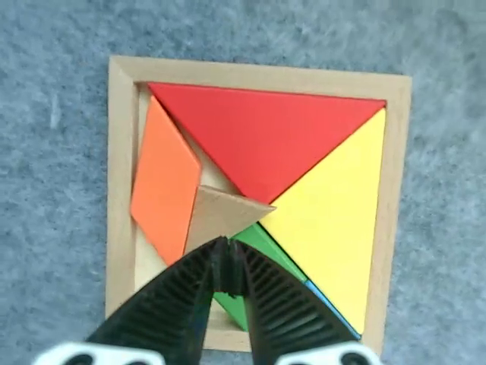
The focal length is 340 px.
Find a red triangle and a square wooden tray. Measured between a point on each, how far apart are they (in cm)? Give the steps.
Red triangle: pixel (258, 129), depth ≈ 13.9 cm
Square wooden tray: pixel (121, 190), depth ≈ 14.5 cm
Difference across the image ≈ 6.3 cm
Depth difference = 14.5 - 13.9 = 0.6 cm
Distance = √(difference across the image² + depth difference²) = √(6.3² + 0.6²) = 6.3 cm
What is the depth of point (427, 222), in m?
0.15
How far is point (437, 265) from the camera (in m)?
0.15
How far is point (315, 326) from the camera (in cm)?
8.4
